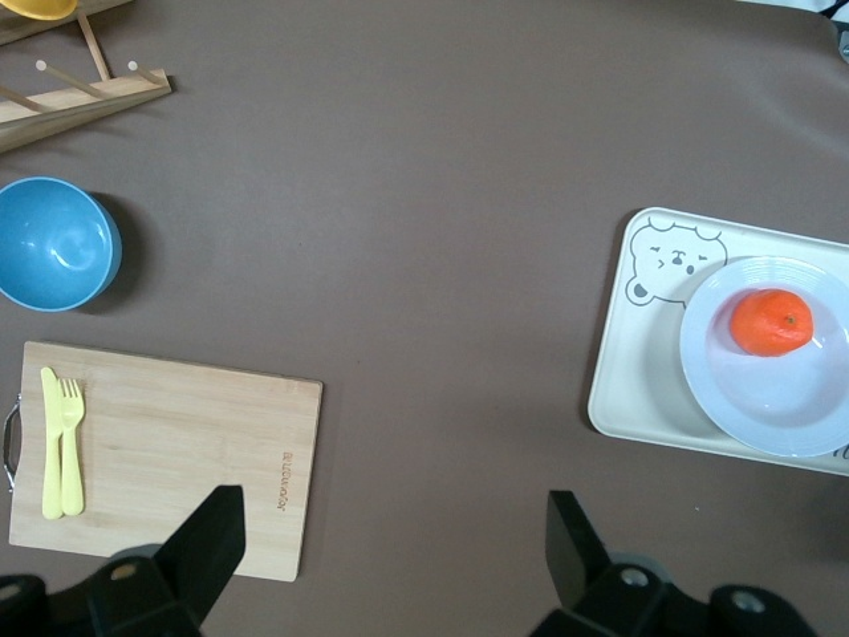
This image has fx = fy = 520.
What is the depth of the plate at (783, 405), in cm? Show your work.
Physical span ≈ 22.7 cm
Edge pixels: (764, 256), (764, 451)
Apparent span = 451 − 256 = 195 px
Distance = focal length × physical span ÷ apparent span = 520 × 22.7 ÷ 195 = 60.5 cm
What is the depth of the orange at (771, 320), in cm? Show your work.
Physical span ≈ 7.3 cm
Edge pixels: (771, 289), (771, 356)
Apparent span = 356 − 289 = 67 px
Distance = focal length × physical span ÷ apparent span = 520 × 7.3 ÷ 67 = 56.7 cm
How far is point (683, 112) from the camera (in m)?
0.58
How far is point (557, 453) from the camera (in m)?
0.61
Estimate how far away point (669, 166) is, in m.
0.58
